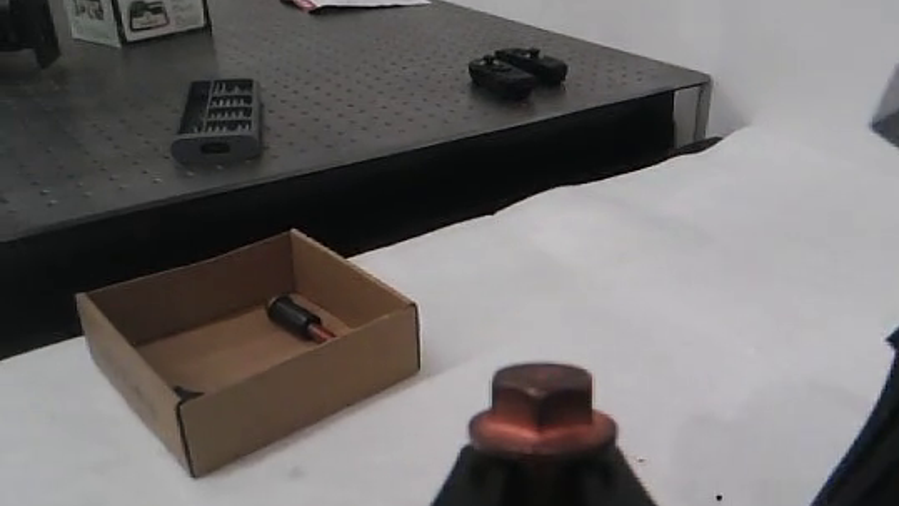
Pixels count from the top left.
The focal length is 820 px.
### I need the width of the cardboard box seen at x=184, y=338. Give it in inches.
That'd be about 7 inches.

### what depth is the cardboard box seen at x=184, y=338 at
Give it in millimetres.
I'd estimate 542 millimetres.

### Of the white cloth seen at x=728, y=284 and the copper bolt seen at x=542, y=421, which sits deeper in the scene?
Farther: the white cloth

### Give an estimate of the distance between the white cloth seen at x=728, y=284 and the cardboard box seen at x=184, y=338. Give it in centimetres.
roughly 39 centimetres

